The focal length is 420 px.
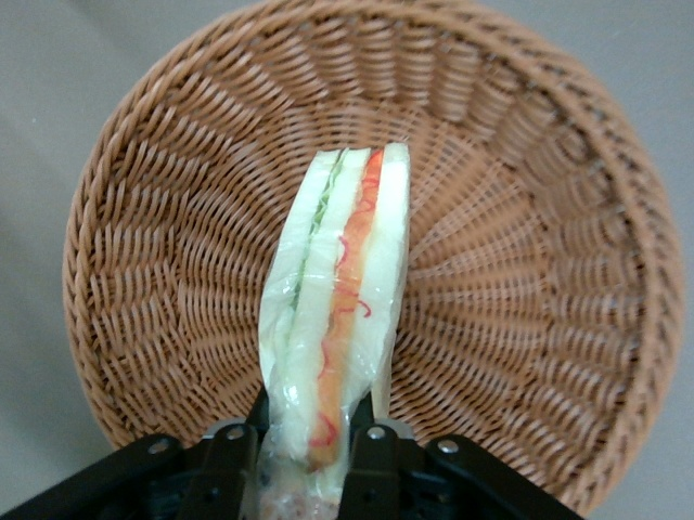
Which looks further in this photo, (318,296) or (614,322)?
(614,322)

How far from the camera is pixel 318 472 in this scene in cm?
13.4

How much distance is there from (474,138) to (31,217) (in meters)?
0.282

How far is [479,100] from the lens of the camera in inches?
7.80

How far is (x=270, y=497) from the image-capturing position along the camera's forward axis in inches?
5.11

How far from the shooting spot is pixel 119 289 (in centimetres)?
23.2

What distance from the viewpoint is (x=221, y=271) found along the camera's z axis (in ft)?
0.810

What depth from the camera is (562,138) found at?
0.183 metres

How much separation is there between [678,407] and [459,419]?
0.399 feet

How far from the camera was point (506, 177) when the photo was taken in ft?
0.713

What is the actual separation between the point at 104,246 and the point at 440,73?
0.192 metres

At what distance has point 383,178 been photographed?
0.584 ft

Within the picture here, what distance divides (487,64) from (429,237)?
0.087m

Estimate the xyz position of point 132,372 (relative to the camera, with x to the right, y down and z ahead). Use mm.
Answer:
(-123, 60, 236)

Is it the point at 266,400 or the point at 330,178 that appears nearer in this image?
the point at 266,400

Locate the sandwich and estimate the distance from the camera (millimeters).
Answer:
(338,314), 152 millimeters

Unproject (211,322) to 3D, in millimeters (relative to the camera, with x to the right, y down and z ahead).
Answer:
(-83, 34, 252)

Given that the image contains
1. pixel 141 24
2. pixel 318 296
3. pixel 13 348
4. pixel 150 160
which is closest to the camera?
pixel 318 296

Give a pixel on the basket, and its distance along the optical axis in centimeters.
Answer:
(521, 249), 22.0 centimeters
